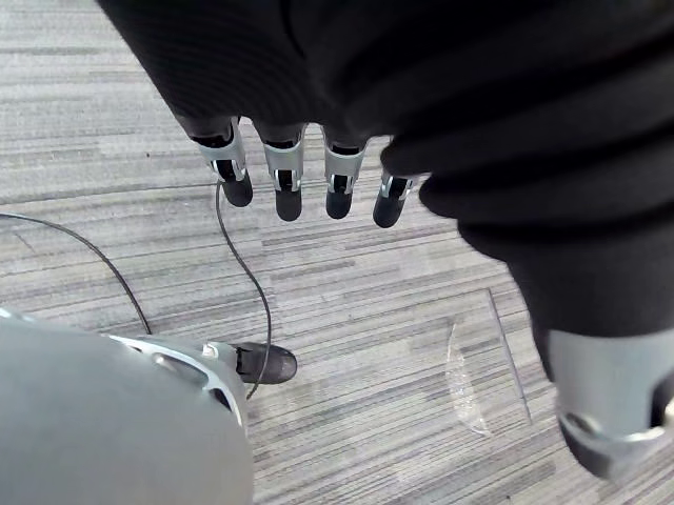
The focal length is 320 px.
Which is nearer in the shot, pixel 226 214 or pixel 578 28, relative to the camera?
pixel 578 28

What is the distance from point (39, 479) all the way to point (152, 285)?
48.3 centimetres

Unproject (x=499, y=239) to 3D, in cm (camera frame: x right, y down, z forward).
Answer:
(4.4, -0.6, 9.1)

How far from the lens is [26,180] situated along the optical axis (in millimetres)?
515

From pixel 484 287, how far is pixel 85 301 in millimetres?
782

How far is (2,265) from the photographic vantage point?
1.574 ft

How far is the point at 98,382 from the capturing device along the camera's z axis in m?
0.16

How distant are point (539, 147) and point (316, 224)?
1.959 ft

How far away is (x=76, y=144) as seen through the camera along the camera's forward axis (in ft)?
1.80

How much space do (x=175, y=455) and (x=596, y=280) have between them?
206 mm

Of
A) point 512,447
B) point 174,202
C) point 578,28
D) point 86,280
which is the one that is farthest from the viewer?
point 512,447

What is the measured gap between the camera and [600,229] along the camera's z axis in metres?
0.07

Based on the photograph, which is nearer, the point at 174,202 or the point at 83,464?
the point at 83,464

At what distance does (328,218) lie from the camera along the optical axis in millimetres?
666

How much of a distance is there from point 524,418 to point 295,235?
2.105 feet

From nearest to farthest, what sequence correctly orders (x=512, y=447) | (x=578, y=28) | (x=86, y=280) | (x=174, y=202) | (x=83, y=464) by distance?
(x=578, y=28) < (x=83, y=464) < (x=86, y=280) < (x=174, y=202) < (x=512, y=447)

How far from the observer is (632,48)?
56 mm

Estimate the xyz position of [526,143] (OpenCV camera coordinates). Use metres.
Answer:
(0.039, -0.026, 0.070)

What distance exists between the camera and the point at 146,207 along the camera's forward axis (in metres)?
0.56

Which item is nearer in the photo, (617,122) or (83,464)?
(617,122)

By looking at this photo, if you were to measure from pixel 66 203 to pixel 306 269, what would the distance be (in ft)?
1.35

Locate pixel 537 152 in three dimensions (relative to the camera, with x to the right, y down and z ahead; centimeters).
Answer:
(4.2, -2.4, 7.1)

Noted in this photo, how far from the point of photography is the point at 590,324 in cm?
9.2
